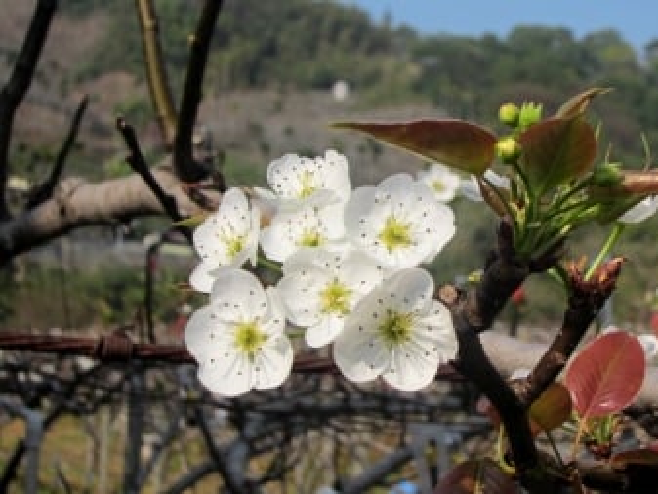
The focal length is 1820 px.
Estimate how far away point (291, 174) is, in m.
0.61
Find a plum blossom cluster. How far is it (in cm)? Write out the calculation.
Pixel: (323, 276)
Edges: (192, 317), (453, 233)
Apparent span = √((453 - 192)² + (317 - 233)²) = 274 px
Real span ≈ 8.1 cm
Depth = focal length × real span / apparent span = 1820 × 8.1 / 274 = 53.8 cm
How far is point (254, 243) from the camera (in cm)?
54.6
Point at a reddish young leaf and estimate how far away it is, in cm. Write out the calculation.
Pixel: (436, 141)
Edges: (334, 123), (493, 153)
Apparent span = √((493 - 334)² + (153 - 123)²) = 162 px
Real span ≈ 4.5 cm
Depth = focal length × real span / apparent span = 1820 × 4.5 / 162 = 50.6 cm
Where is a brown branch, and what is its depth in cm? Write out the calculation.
Pixel: (573, 329)
Edges: (526, 405), (616, 258)
Apparent span = √((616 - 526)² + (405 - 258)²) = 172 px
Real span ≈ 4.9 cm
Depth = focal length × real span / apparent span = 1820 × 4.9 / 172 = 51.8 cm
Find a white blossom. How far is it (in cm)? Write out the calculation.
Pixel: (397, 332)
Edges: (348, 377), (434, 299)
Apparent span = √((434 - 348)² + (377 - 299)²) = 116 px
Real span ≈ 3.3 cm
Depth = focal length × real span / apparent span = 1820 × 3.3 / 116 = 51.8 cm
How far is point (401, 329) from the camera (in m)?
0.52
